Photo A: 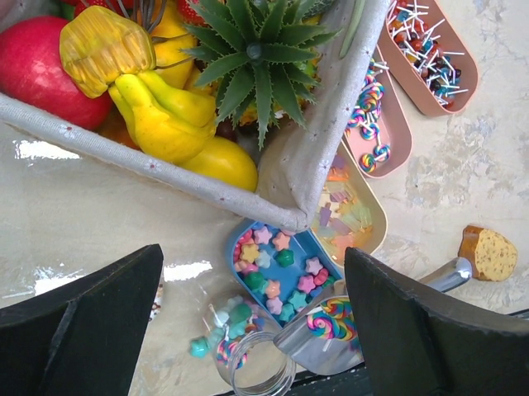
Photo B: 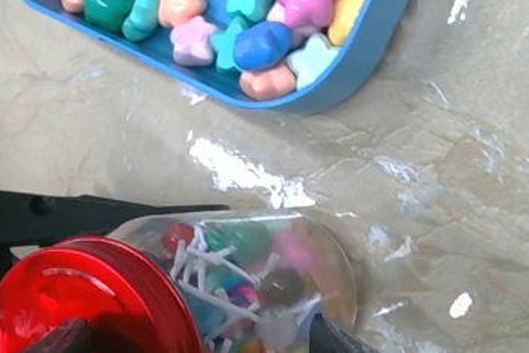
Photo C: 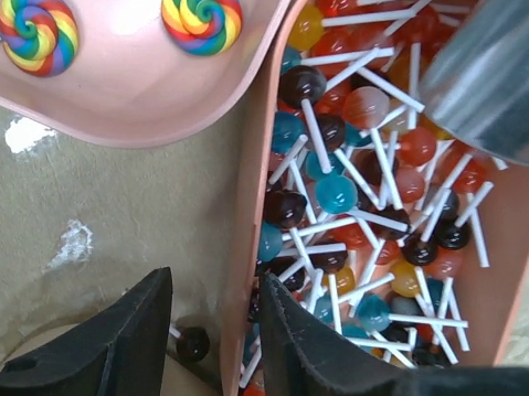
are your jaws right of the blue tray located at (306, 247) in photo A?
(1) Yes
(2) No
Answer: 2
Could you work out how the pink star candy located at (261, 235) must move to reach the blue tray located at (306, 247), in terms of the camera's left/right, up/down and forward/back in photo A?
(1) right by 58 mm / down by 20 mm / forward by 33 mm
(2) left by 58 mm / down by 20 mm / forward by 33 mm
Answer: 1
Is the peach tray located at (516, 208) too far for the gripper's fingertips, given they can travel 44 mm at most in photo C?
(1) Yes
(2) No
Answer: 1
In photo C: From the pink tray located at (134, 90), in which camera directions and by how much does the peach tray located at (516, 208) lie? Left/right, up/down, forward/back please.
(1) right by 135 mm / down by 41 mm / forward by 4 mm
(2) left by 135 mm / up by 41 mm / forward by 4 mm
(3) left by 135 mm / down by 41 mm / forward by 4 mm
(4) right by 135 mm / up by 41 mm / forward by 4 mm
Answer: 1
